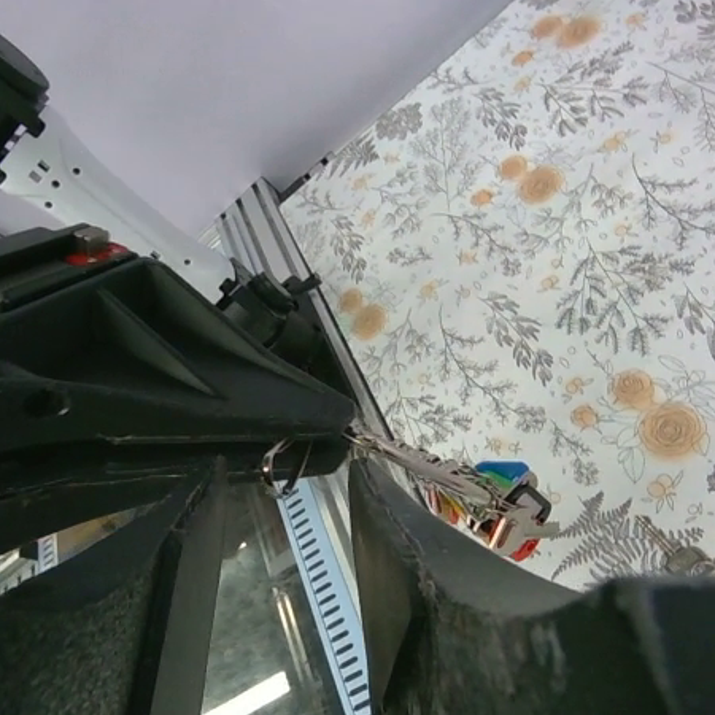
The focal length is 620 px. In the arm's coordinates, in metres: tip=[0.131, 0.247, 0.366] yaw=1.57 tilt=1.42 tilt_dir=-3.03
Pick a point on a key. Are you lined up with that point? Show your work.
Key: pixel (684, 561)
Where the gripper would land if lowered vertically: (622, 633)
Error right in the image ≈ 0.046 m
Error up in the image ≈ 0.040 m
Image right, in the arm's axes = (cos(yaw), sin(yaw)) = (cos(1.57), sin(1.57)) = (0.001, 1.000)
Image up, in the arm's axes = (-sin(yaw), cos(yaw)) = (-1.000, 0.001)
Move = error right * image right + error up * image up = 0.046 * (0.001, 1.000) + 0.040 * (-1.000, 0.001) = (-0.040, 0.046) m
Goal = tip + move = (0.131, 0.247) + (-0.040, 0.046) = (0.091, 0.293) m
Length of the move = sqrt((-0.040)^2 + 0.046^2) = 0.061 m
Lined up (within 0.02 m)? 0.061 >= 0.02, so no
